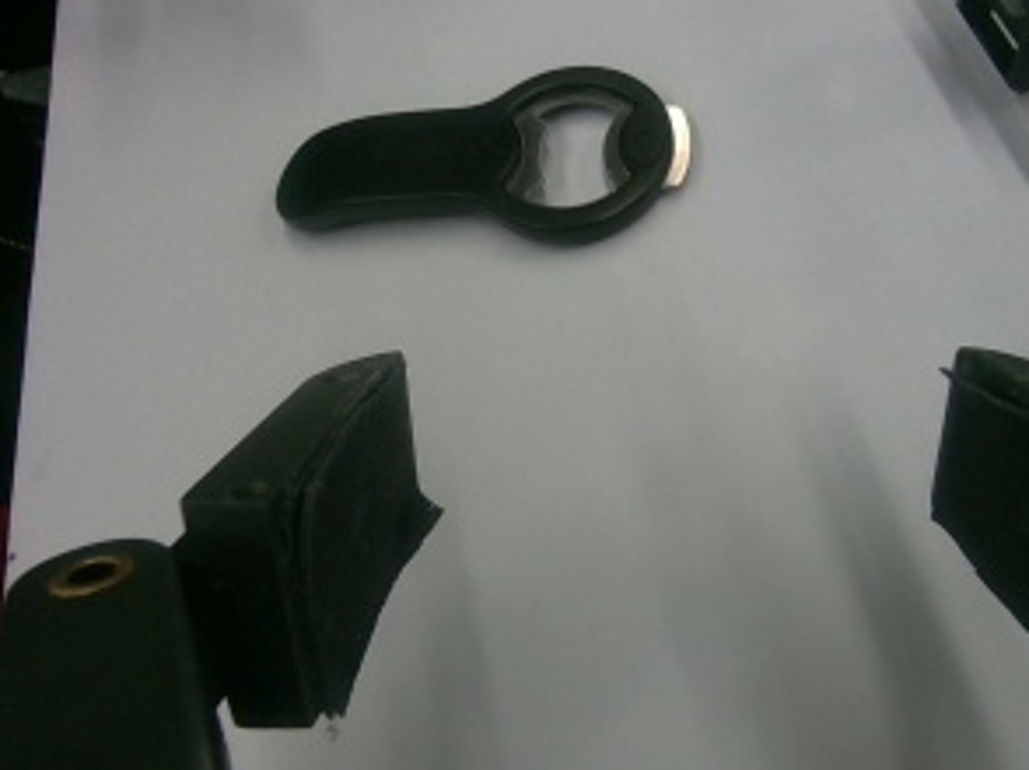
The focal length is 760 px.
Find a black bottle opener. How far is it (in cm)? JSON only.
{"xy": [428, 162], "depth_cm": 17.1}
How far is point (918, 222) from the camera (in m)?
0.151
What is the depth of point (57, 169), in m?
0.216
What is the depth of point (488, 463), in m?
0.152
